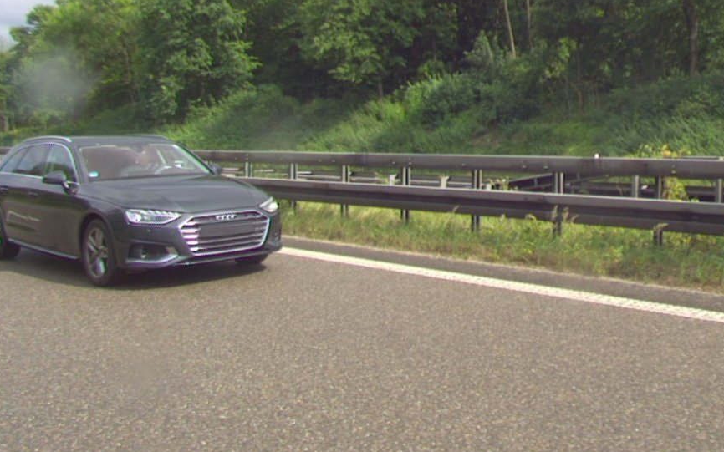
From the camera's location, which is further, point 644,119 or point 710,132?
point 644,119

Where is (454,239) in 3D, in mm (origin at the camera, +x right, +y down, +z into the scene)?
(1117, 161, 10054)

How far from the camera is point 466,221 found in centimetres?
1092

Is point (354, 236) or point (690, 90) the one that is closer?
point (354, 236)

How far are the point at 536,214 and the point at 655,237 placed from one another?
136 centimetres

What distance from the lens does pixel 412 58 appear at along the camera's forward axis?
210 ft

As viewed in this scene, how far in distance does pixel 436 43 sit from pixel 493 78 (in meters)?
8.57

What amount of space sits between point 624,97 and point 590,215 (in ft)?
109

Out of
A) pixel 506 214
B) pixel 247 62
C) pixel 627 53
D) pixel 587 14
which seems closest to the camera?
pixel 506 214

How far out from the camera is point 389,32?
53.0 meters

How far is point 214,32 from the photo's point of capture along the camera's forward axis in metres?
69.5

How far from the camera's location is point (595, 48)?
41265 millimetres

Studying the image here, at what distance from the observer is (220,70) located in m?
73.3

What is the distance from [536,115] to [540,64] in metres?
2.95

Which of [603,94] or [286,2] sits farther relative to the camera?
[286,2]

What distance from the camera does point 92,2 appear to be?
79997 mm

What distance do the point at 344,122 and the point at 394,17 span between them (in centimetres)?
748

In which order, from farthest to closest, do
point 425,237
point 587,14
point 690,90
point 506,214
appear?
1. point 587,14
2. point 690,90
3. point 425,237
4. point 506,214

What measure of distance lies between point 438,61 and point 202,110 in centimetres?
2023

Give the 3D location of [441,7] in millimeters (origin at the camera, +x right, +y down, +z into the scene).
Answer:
(5731, -15406, 59382)

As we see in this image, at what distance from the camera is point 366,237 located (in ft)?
36.3

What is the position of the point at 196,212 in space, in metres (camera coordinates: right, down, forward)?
(-1.78, -0.16, 9.65)

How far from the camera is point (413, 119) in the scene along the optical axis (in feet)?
164
